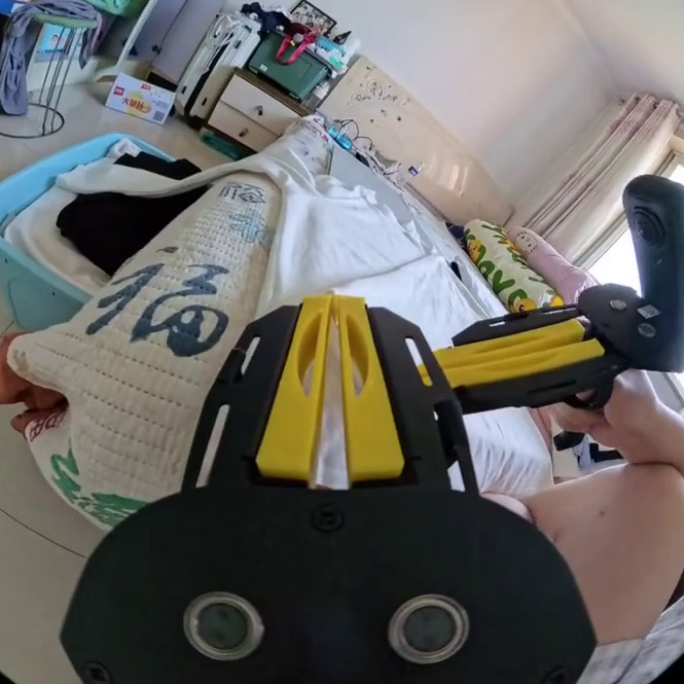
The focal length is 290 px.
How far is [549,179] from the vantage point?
1.956 m

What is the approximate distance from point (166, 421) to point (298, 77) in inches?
82.33

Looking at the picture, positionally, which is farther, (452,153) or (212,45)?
(452,153)

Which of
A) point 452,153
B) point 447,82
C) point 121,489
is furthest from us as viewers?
point 452,153

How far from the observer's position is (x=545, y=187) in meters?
1.983

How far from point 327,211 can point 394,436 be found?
43.6 cm

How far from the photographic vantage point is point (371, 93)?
159.6cm

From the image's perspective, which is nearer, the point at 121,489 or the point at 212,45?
the point at 121,489

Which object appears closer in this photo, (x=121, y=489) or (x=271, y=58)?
(x=121, y=489)

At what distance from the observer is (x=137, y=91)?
3.017 feet

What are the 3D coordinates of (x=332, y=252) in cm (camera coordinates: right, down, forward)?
(-1.1, -10.9, 34.2)

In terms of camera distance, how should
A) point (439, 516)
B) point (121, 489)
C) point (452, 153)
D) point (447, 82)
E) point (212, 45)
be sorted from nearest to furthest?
point (439, 516)
point (121, 489)
point (212, 45)
point (447, 82)
point (452, 153)

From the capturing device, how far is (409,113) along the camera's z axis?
1720mm

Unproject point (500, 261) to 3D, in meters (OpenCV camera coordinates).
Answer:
(0.970, -0.455, 1.558)

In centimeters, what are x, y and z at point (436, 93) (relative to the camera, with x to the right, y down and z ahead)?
(77.0, -188.5, 162.1)

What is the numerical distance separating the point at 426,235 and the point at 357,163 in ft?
1.972

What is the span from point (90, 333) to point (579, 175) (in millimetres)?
2953

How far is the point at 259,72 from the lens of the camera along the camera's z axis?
1268 millimetres

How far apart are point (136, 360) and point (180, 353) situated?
27mm

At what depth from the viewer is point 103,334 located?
0.460 ft

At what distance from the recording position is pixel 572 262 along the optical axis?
1817 mm

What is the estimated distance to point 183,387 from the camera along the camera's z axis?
0.149 metres

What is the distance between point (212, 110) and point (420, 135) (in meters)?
1.565
